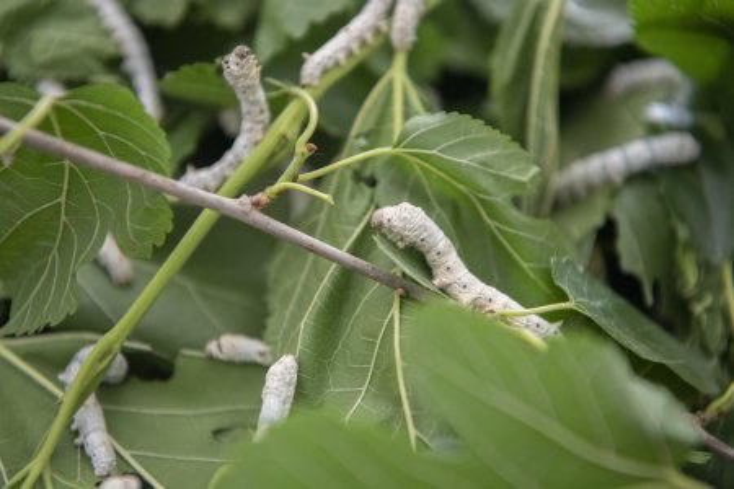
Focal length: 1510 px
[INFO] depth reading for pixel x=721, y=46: 19 inches
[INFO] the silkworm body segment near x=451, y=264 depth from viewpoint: 17 inches
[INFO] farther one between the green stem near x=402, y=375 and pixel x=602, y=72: Pixel x=602, y=72
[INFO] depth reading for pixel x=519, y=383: 14 inches
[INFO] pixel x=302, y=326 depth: 18 inches
